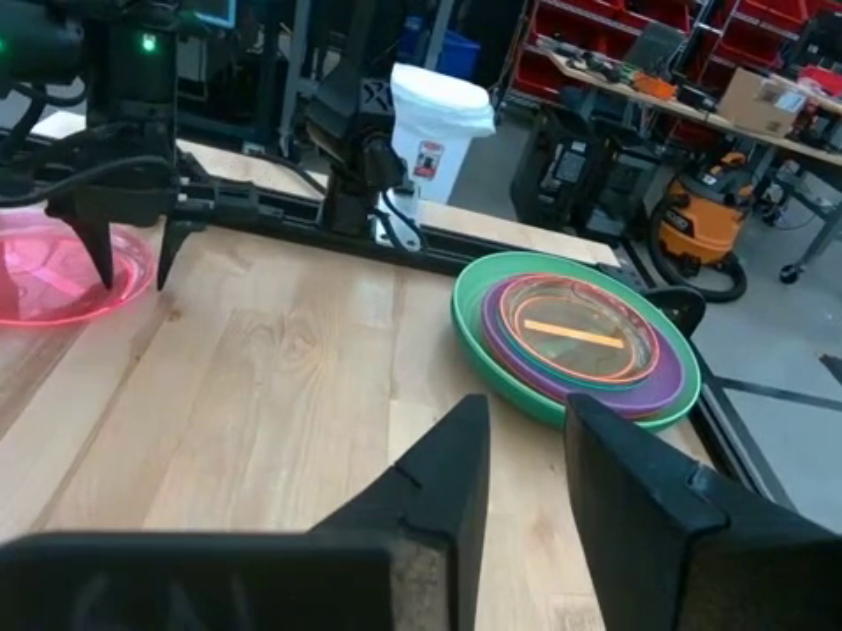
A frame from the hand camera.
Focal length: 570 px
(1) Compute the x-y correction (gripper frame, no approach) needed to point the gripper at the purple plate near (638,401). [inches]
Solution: The in-plane displacement from the gripper axis to the purple plate near (638,401) amounts to 5.3 in to the right and 7.2 in down.
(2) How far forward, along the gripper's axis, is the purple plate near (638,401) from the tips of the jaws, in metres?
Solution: For the fingertips to be even with the purple plate near (638,401), the arm must advance 0.334 m.
